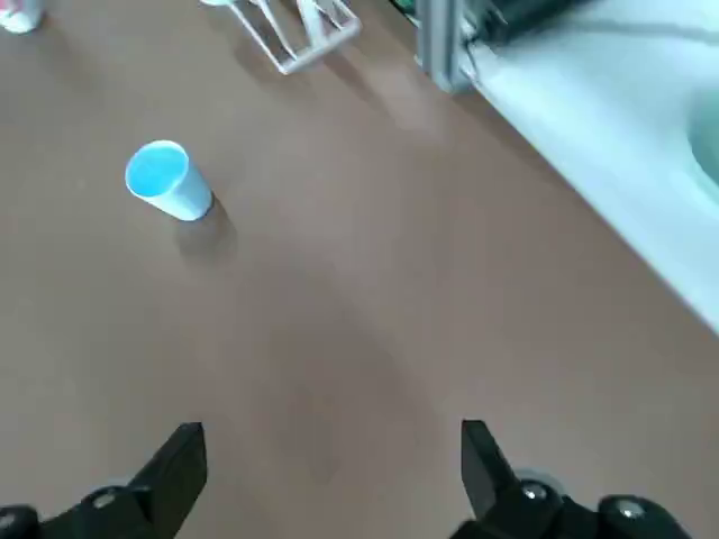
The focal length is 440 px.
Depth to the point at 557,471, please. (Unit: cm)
41.3 centimetres.
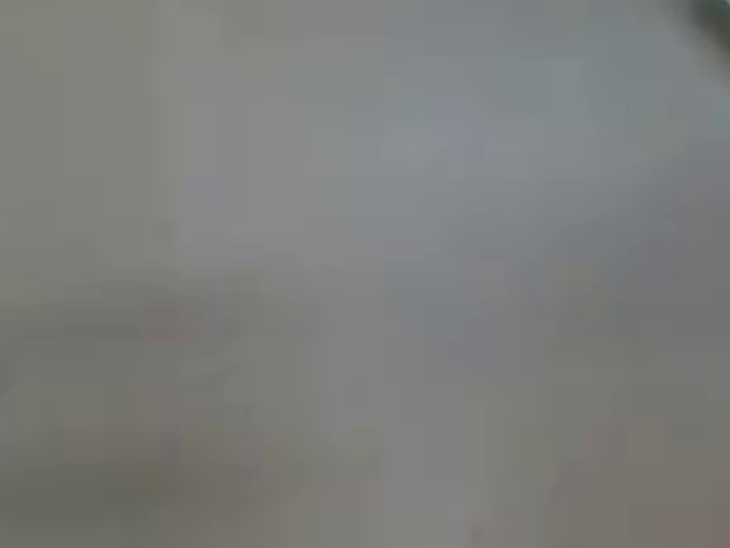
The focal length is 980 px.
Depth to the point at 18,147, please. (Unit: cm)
58.8 centimetres.
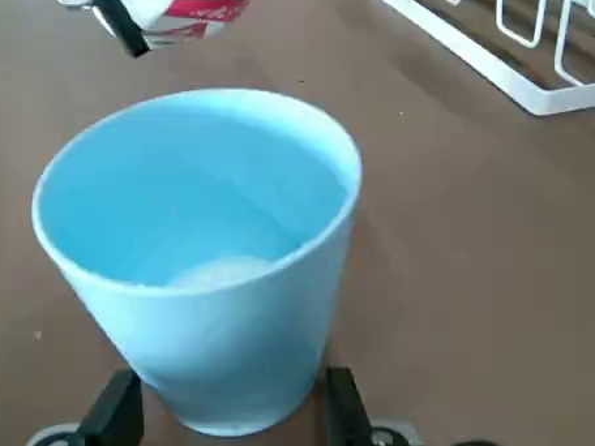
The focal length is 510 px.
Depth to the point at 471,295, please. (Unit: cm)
19.3 centimetres.
